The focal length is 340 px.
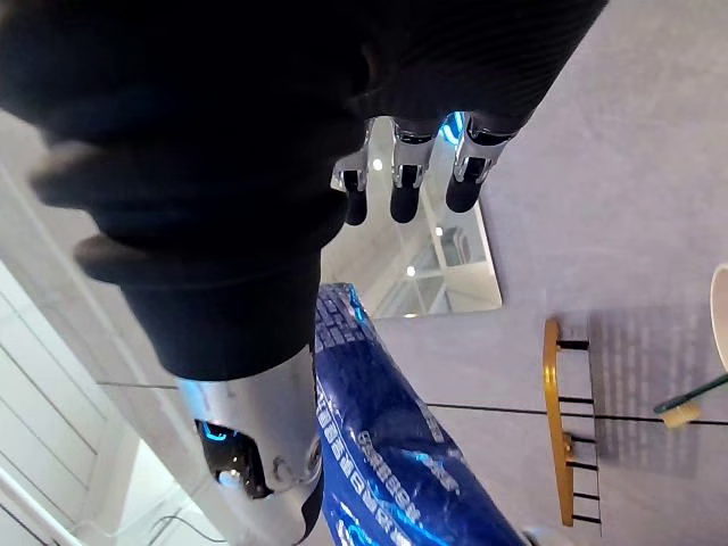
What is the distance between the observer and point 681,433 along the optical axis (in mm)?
495

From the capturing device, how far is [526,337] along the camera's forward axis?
1.723 ft

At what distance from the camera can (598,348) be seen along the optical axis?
0.48m

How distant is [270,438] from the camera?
0.07 meters

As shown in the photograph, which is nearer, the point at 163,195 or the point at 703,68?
the point at 163,195

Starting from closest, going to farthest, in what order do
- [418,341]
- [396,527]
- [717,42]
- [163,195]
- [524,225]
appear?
[163,195]
[396,527]
[717,42]
[524,225]
[418,341]

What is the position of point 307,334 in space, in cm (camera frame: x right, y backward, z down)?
(-0.9, -6.6, 0.9)

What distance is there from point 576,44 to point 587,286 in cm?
46.5

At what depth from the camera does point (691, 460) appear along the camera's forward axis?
0.51 m

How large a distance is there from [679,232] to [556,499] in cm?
57.5

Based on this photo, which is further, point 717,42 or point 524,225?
point 524,225

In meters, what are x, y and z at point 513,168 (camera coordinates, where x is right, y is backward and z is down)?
(0.191, -0.417, -0.142)

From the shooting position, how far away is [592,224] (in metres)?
0.41

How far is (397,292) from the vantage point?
58.2 centimetres

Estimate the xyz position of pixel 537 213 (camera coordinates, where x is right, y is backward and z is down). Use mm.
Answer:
(227, -430, -91)

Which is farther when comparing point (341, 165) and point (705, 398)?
point (705, 398)

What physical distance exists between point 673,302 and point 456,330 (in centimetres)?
27.5

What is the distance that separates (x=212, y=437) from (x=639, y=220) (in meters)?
0.48

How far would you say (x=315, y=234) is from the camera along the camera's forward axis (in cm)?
5.6

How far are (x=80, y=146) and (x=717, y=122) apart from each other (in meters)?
0.49

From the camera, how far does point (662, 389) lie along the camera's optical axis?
18.66 inches

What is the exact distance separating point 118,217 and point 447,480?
118 mm

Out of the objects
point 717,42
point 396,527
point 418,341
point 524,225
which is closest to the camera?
point 396,527
